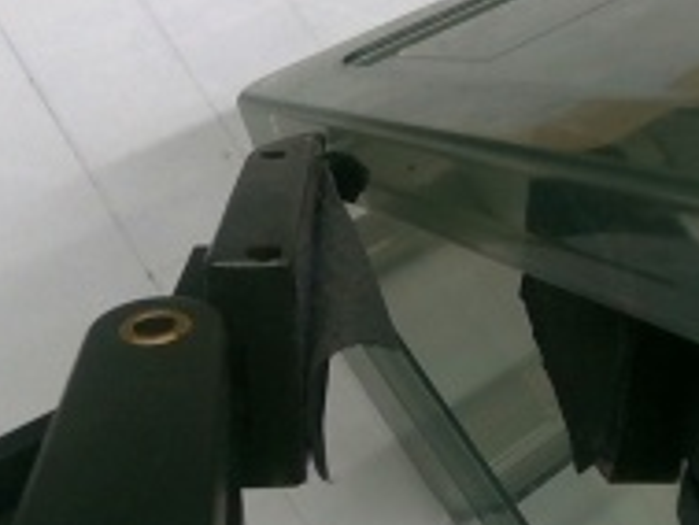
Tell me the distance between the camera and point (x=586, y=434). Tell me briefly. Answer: The picture puts point (x=586, y=434) at a depth of 9.4 centimetres.
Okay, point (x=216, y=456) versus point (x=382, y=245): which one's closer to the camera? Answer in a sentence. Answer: Of point (x=216, y=456) and point (x=382, y=245), nearest the camera position is point (x=216, y=456).
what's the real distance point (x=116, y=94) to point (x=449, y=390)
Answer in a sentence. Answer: The segment joining point (x=116, y=94) and point (x=449, y=390) has a length of 9.6 centimetres.
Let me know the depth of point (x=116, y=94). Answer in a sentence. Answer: Seen from the camera, point (x=116, y=94) lies at a depth of 17.8 centimetres.
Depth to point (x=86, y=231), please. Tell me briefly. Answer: By my estimate, point (x=86, y=231) is 16.6 centimetres from the camera.
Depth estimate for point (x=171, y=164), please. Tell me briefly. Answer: Point (x=171, y=164) has a depth from the camera of 17.4 centimetres.
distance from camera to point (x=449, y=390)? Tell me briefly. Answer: The picture puts point (x=449, y=390) at a depth of 16.3 centimetres.
